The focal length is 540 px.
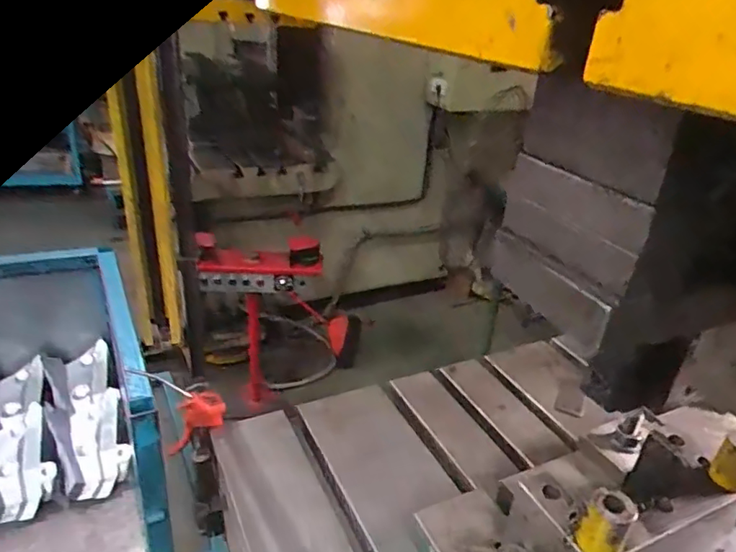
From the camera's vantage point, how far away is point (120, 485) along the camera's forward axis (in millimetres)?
1064

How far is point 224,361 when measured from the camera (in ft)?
7.037

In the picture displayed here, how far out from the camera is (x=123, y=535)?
1.003 m

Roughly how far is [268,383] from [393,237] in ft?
2.612

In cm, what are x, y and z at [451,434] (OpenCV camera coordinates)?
(12.5, 23.7, 81.0)

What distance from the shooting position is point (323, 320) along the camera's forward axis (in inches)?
92.23

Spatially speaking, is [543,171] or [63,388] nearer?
[543,171]

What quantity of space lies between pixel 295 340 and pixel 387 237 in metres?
0.585

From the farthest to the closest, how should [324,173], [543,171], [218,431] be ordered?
[324,173], [218,431], [543,171]

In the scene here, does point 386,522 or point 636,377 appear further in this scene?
point 386,522

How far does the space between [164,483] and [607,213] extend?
834mm

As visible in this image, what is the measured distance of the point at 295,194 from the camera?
1894 millimetres

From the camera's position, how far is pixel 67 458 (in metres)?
1.052

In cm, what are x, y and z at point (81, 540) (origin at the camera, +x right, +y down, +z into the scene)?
(-52.1, 48.2, 98.5)

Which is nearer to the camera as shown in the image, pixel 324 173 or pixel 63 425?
pixel 63 425

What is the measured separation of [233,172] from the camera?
69.61 inches

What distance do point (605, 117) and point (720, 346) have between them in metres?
0.220

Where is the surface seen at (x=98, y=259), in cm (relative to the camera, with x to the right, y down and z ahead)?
(-55.2, -3.3, 110.7)

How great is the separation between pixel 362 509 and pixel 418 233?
1.653 metres

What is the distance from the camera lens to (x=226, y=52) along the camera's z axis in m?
1.987

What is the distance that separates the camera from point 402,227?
88.59 inches

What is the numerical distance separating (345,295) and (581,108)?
2186 millimetres

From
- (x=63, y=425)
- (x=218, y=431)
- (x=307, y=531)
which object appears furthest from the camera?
(x=63, y=425)
